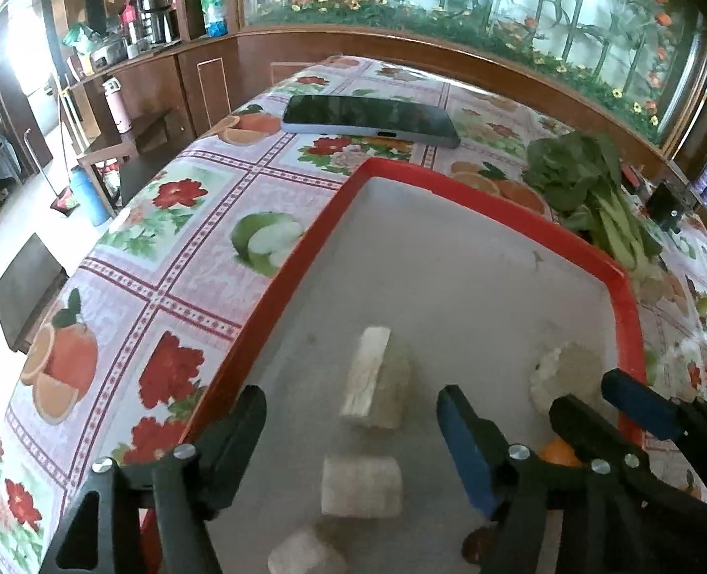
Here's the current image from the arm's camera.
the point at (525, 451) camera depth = 7 cm
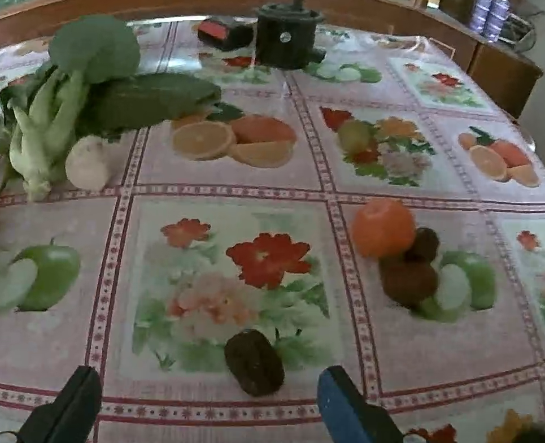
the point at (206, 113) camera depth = 25 cm
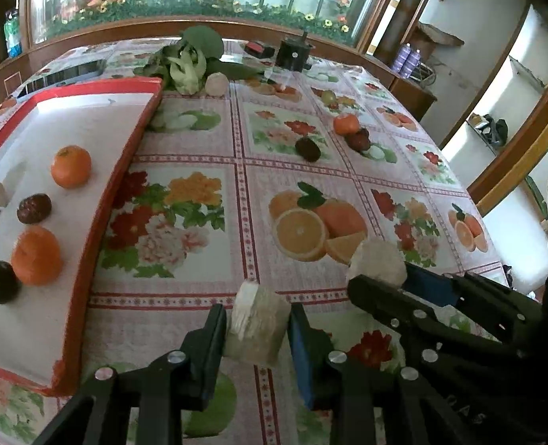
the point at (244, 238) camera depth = 17 cm
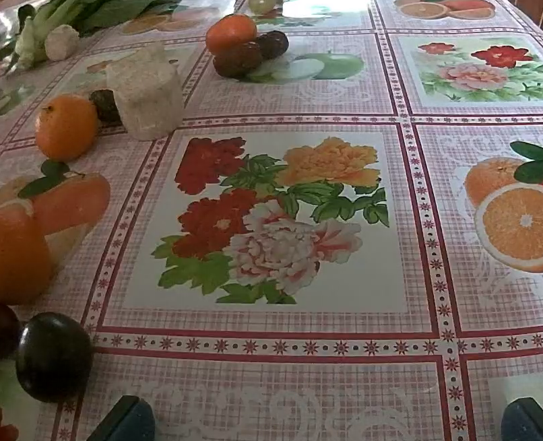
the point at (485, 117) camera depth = 19 cm
